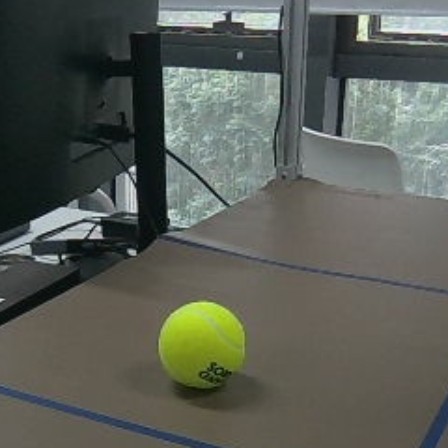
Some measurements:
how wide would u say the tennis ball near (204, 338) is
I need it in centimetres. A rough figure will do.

7 centimetres.

